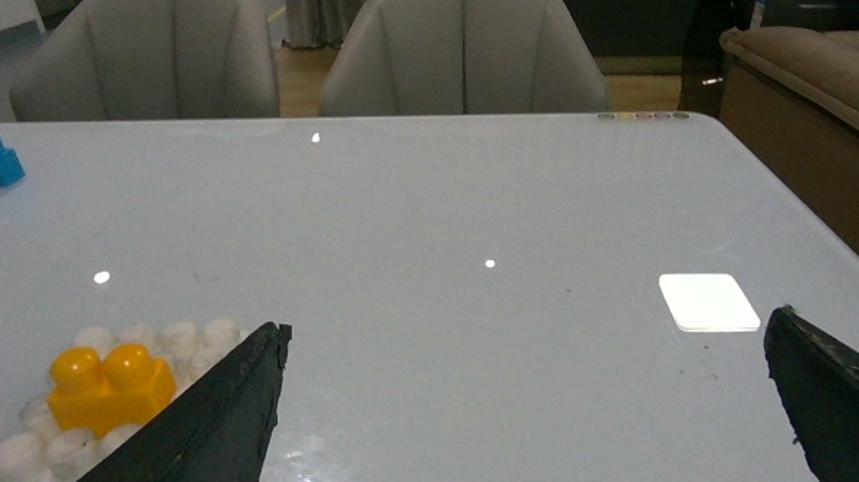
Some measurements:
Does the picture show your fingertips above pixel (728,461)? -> Yes.
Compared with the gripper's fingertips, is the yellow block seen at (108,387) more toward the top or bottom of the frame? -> The yellow block seen at (108,387) is nearer the bottom of the frame than the gripper's fingertips.
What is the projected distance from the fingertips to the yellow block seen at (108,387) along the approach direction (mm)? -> 180 mm or so.
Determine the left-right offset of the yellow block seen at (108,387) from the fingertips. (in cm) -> Looks like 22.7 cm to the left.
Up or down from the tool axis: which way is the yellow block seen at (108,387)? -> The gripper should go down.
